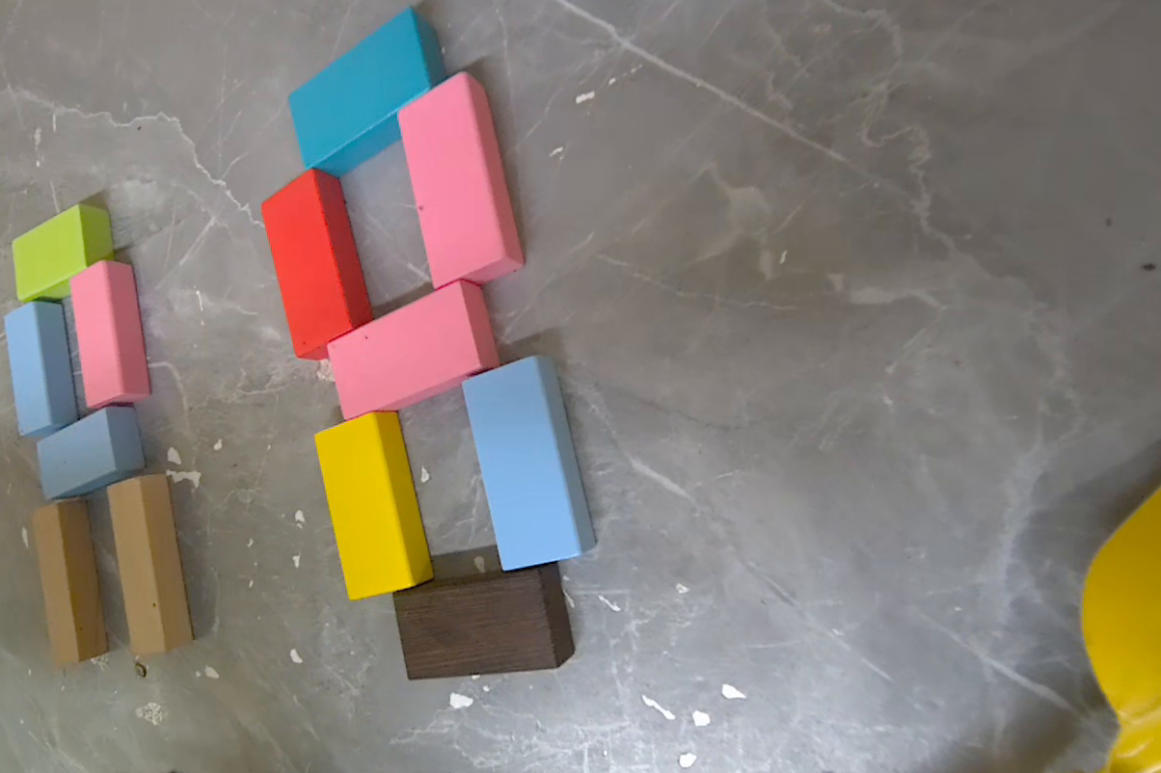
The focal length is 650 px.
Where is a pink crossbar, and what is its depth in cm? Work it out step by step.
Position in the image: (413, 349)
Edges: (337, 391), (489, 317)
Span in the image = √((489 - 337)² + (391 - 317)²) = 169 px
Actual span ≈ 6.2 cm
Depth = focal length × actual span / span in the image = 650 × 6.2 / 169 = 23.8 cm
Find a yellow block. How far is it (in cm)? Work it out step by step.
Position in the image: (372, 505)
Edges: (330, 514), (415, 495)
Span in the image = √((415 - 330)² + (514 - 495)²) = 87 px
Actual span ≈ 3.3 cm
Depth = focal length × actual span / span in the image = 650 × 3.3 / 87 = 24.7 cm
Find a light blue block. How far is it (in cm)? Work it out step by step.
Position in the image: (527, 467)
Edges: (482, 472), (575, 452)
Span in the image = √((575 - 482)² + (472 - 452)²) = 95 px
Actual span ≈ 3.1 cm
Depth = focal length × actual span / span in the image = 650 × 3.1 / 95 = 21.2 cm
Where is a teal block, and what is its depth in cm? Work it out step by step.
Position in the image: (364, 91)
Edges: (301, 150), (438, 48)
Span in the image = √((438 - 301)² + (150 - 48)²) = 171 px
Actual span ≈ 6.1 cm
Depth = focal length × actual span / span in the image = 650 × 6.1 / 171 = 23.2 cm
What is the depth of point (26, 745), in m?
0.367
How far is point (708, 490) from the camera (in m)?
0.195
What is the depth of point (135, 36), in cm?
30.7
